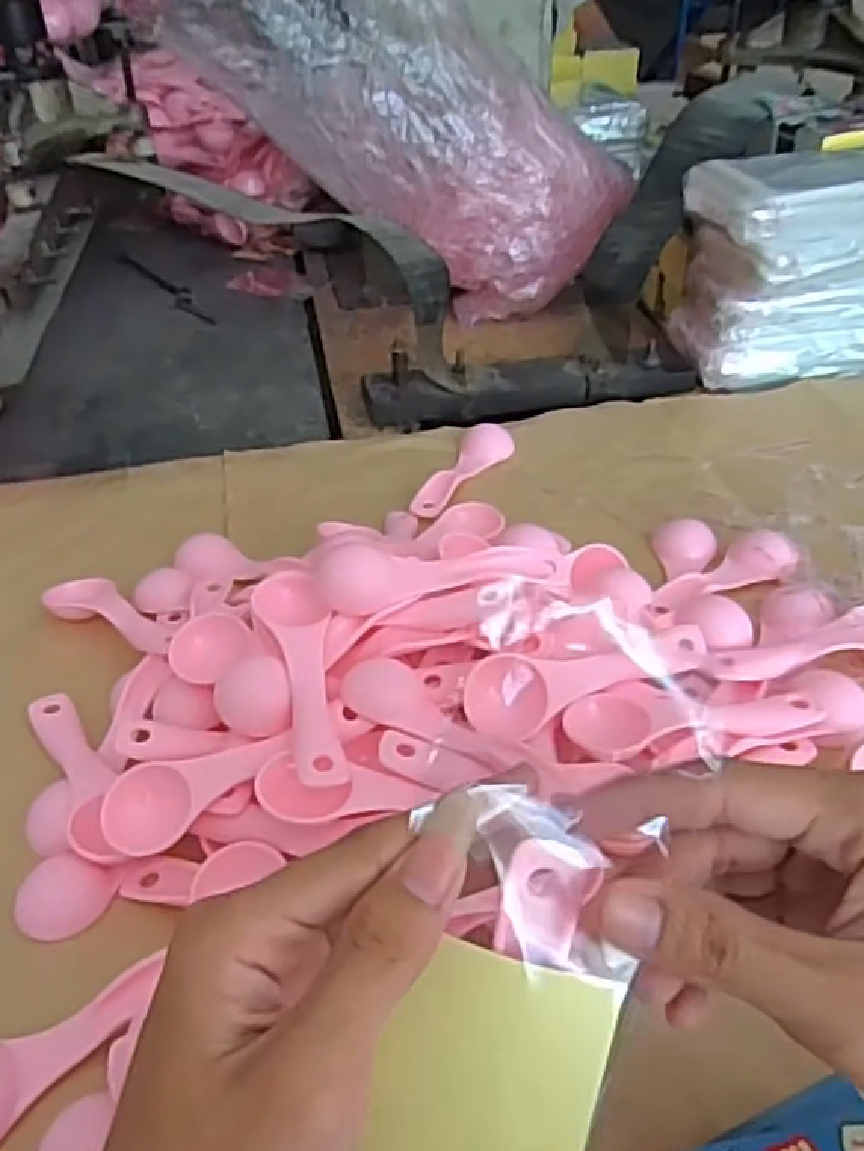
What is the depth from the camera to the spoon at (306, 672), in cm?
38.0
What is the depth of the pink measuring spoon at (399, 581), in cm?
40.8
